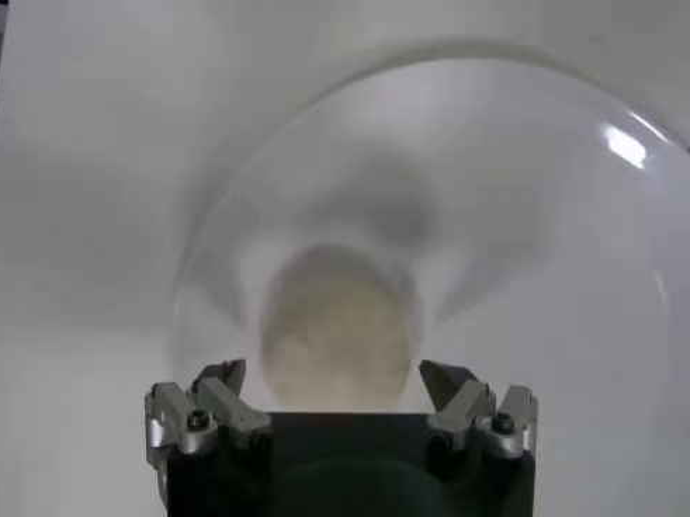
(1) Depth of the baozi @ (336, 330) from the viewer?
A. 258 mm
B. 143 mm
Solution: A
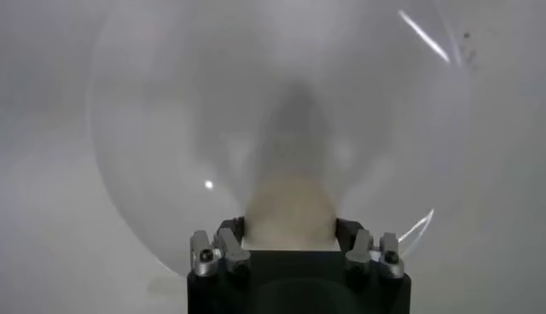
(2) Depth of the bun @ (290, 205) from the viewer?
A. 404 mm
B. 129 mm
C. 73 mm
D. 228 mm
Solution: D
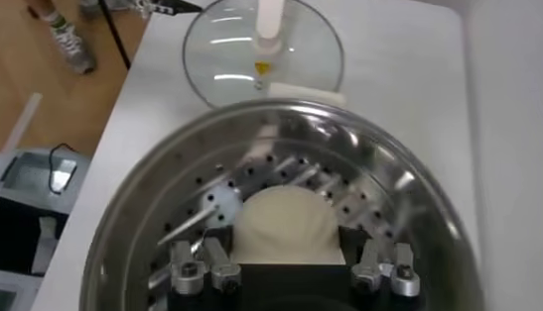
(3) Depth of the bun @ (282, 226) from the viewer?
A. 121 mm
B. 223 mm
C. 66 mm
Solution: B
